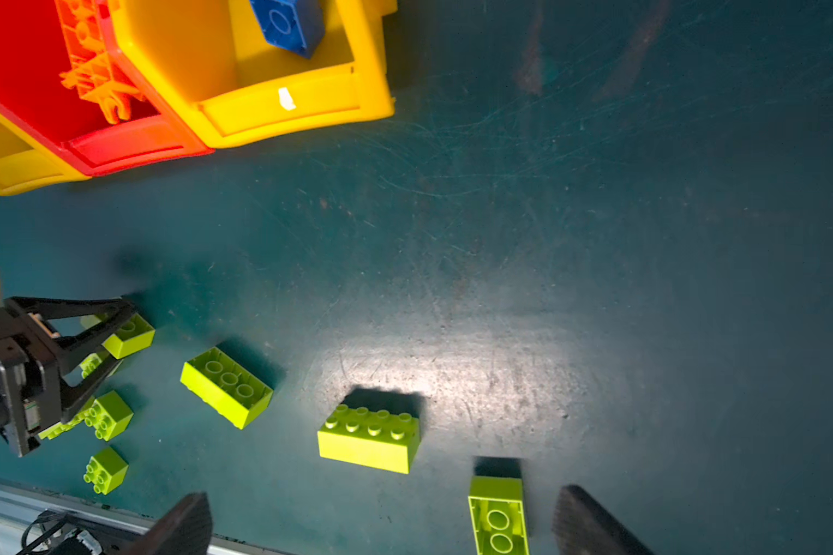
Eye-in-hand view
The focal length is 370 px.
**Question:** If the image were mirrored left-to-right, which side would the small lime brick at (135,334) be on relative to the oblong lime brick at (499,521), left or right?
(A) right
(B) left
**Answer:** A

**Question:** With x increasing rightward in the image, would sorting the list [the oblong lime brick at (499,521), the small lime brick at (135,334)] by ascending x leave it unchanged?
(A) yes
(B) no
**Answer:** B

